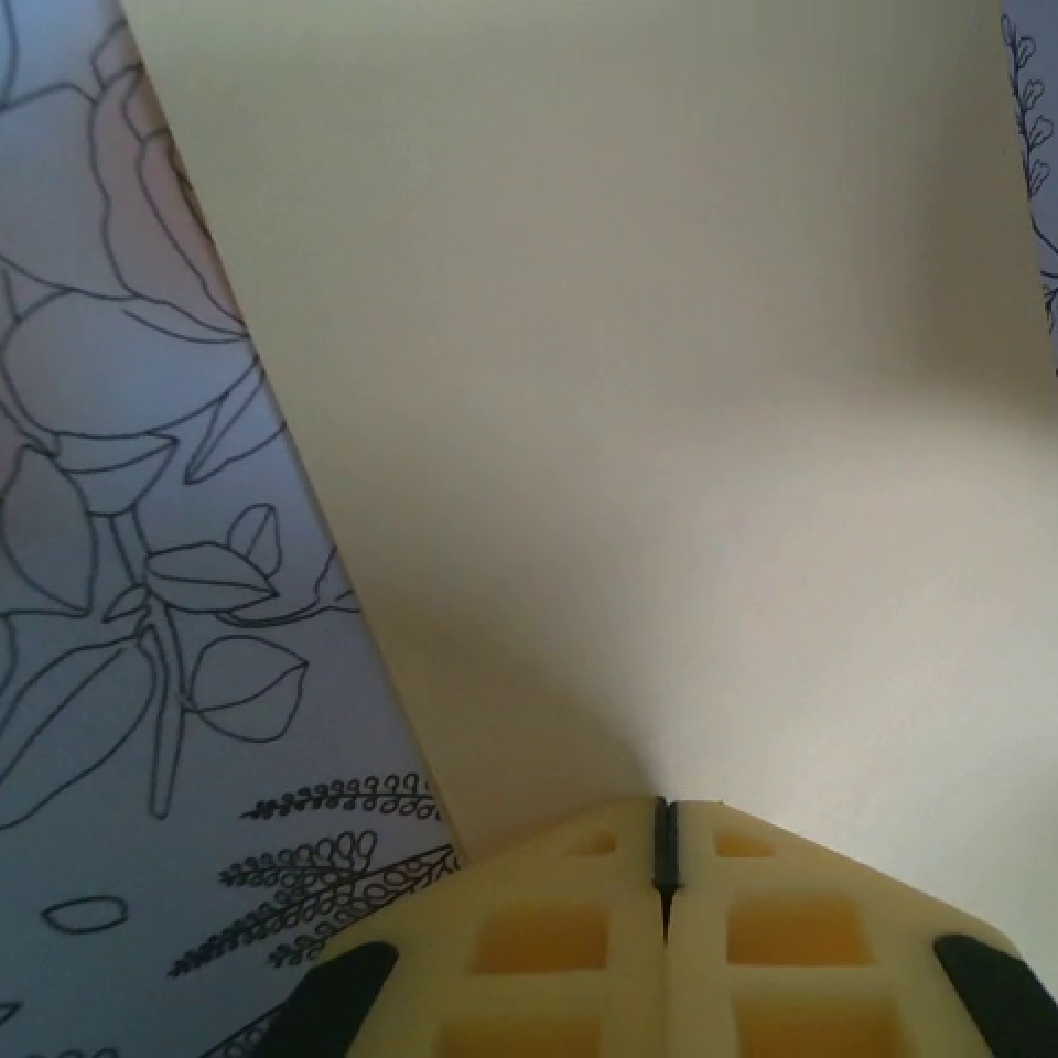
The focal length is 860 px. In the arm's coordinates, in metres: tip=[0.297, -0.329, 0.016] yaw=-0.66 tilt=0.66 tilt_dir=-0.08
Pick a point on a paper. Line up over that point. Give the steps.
Paper: pixel (640, 397)
Where the gripper would land: (652, 836)
Error right in the picture ~ -0.002 m
Error up in the picture ~ 0.048 m
Picture right, in the arm's axes = (cos(yaw), sin(yaw)) = (cos(-0.66), sin(-0.66)) = (0.790, -0.613)
Picture up, in the arm's axes = (-sin(yaw), cos(yaw)) = (0.613, 0.790)
Move = error right * picture right + error up * picture up = -0.002 * (0.790, -0.613) + 0.048 * (0.613, 0.790) = (0.028, 0.039) m
New position = tip + move = (0.297, -0.329) + (0.028, 0.039) = (0.325, -0.290) m
Distance to move = sqrt(0.028**2 + 0.039**2) = 0.048 m
Lined up before moving (within 0.02 m)? 0.048 >= 0.02, so no
